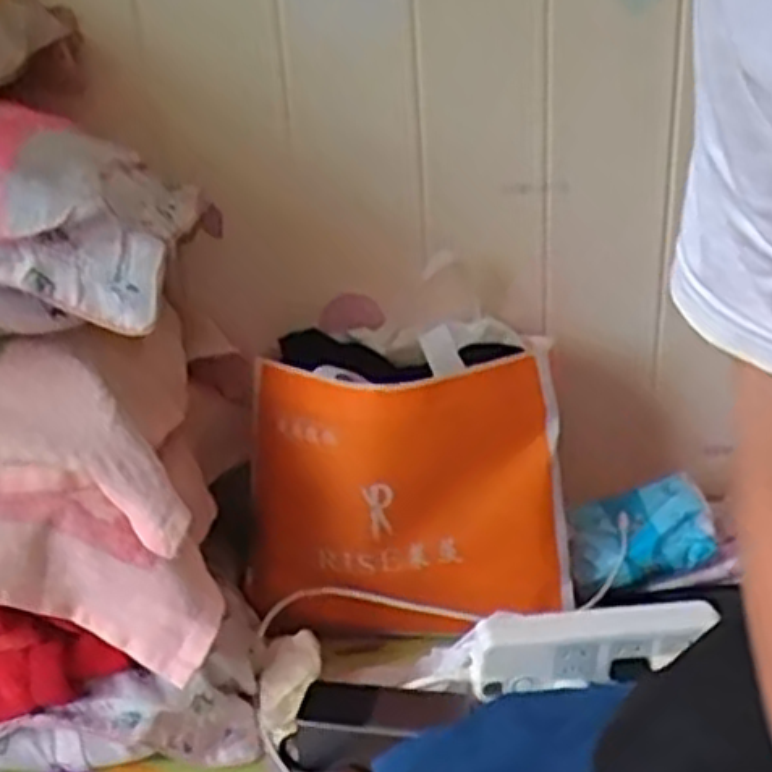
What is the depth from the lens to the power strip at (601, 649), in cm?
77.2
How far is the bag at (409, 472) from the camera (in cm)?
87.8
